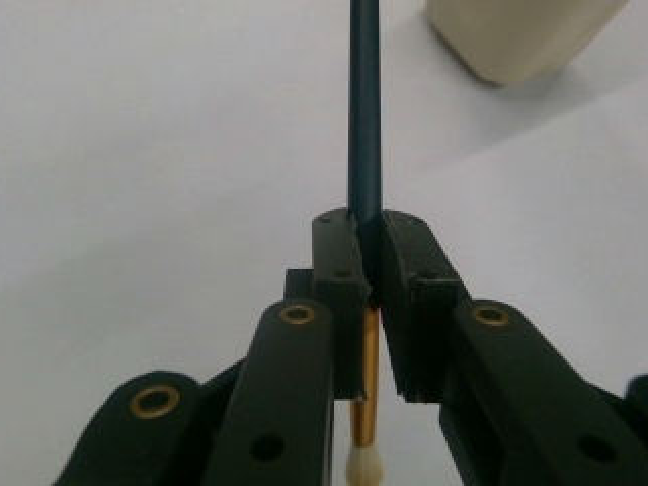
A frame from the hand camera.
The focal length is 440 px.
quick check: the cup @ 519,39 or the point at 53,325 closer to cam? point at 53,325
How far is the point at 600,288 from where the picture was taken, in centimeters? 21.6
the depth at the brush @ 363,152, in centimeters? 8.9
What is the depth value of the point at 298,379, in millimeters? 60
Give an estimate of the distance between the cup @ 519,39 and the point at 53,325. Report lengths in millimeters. 250
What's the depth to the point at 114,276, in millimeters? 179
